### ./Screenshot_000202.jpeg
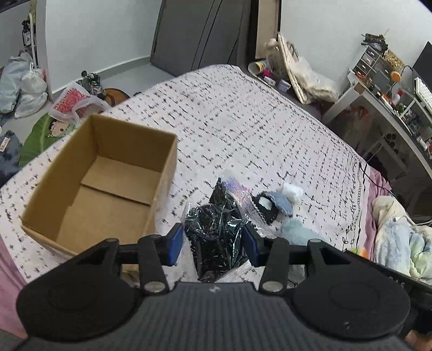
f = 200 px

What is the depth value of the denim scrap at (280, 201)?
around 34.4 cm
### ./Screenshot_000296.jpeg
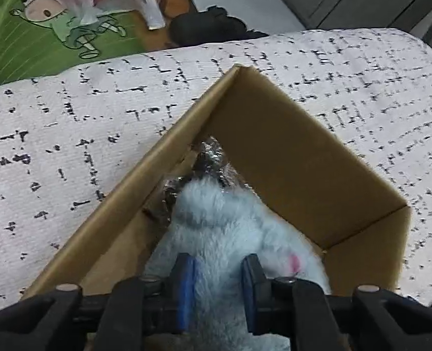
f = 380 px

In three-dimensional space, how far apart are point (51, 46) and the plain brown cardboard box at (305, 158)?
around 81.6 cm
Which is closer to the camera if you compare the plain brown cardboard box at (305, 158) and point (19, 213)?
point (19, 213)
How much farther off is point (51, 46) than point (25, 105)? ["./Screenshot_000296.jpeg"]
around 59.8 cm
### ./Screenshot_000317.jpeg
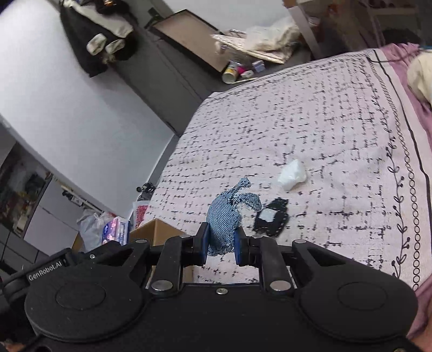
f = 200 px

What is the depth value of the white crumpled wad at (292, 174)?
around 30.9 cm
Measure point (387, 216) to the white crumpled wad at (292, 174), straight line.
around 16.5 cm
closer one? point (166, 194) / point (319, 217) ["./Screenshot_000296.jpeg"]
point (166, 194)
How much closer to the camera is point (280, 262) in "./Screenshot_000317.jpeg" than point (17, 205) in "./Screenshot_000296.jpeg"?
14.3 cm
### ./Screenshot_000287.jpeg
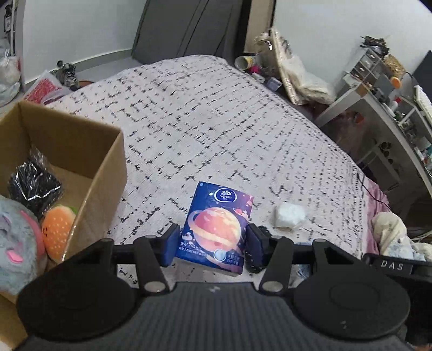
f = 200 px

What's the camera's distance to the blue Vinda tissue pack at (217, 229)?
around 13.9 cm
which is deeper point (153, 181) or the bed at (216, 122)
the bed at (216, 122)
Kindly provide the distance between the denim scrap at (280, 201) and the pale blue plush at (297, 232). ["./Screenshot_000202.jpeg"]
around 8.6 cm
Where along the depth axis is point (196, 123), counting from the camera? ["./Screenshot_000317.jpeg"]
around 71.2 cm
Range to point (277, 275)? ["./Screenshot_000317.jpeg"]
around 6.4 cm
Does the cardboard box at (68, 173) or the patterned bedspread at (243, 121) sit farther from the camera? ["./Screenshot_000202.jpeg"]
the patterned bedspread
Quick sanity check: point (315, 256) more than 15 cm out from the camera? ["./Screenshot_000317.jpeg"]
no
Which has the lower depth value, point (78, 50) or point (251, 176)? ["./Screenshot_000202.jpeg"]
point (251, 176)
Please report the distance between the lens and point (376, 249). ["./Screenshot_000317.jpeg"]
around 18.9 cm
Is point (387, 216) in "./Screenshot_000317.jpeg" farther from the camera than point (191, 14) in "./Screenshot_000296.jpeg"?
no
